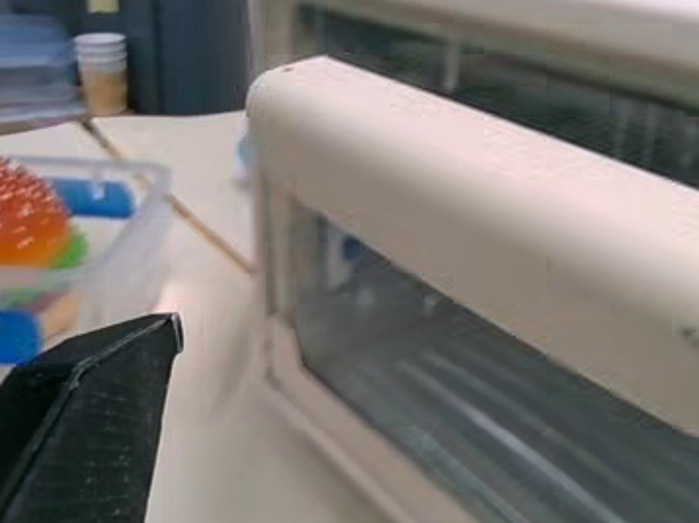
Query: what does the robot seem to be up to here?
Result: maybe opening or closing a toaster oven
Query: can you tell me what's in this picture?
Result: a dark gripper finger is near a pale, boxy appliance with a clear window, on a light table with a clear plastic container and some stacked cups nearby.
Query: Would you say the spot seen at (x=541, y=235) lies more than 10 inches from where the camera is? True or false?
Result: False.
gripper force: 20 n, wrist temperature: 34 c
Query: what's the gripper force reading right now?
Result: the gripper force is 20 n.
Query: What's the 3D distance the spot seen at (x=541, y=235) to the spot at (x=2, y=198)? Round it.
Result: 12 inches.
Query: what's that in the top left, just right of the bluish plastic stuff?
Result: it looks like a stack of paper cups.
